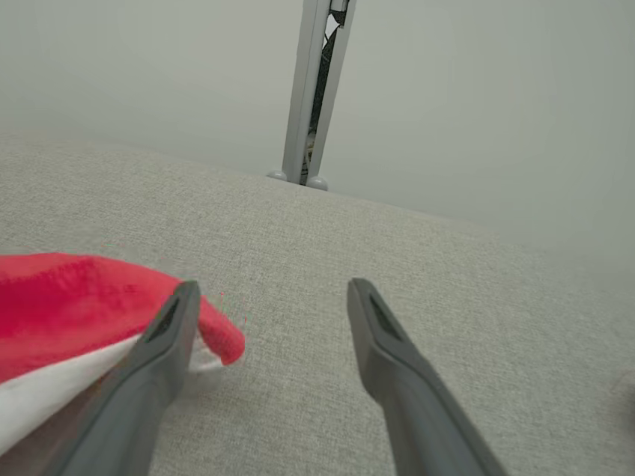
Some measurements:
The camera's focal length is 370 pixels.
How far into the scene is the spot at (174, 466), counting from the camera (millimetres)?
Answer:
136
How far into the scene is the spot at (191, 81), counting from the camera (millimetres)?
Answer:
588
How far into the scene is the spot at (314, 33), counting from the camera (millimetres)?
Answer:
547
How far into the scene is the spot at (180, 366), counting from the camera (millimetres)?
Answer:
82
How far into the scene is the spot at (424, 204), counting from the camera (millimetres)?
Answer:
664
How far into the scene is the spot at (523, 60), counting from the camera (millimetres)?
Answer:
540
